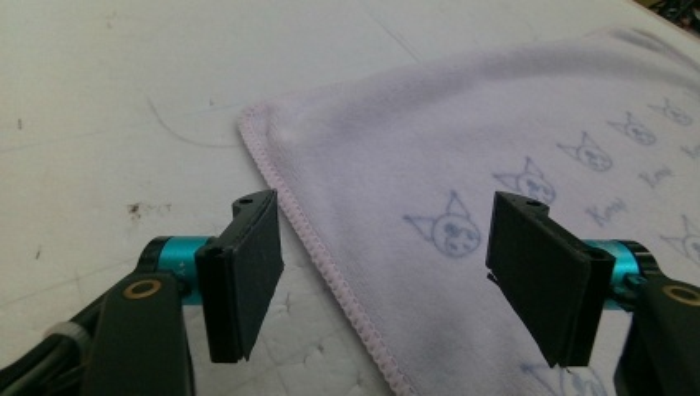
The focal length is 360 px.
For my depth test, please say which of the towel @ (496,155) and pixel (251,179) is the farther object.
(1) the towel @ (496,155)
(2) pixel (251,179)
1
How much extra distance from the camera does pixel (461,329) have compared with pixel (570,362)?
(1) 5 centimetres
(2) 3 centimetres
1
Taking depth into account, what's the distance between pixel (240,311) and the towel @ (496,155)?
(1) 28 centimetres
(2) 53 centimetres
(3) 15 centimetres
3
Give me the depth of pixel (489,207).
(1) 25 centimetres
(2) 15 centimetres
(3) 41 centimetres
2
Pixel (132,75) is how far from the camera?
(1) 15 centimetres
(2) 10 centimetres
1
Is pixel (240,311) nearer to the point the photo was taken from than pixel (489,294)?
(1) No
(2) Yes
2
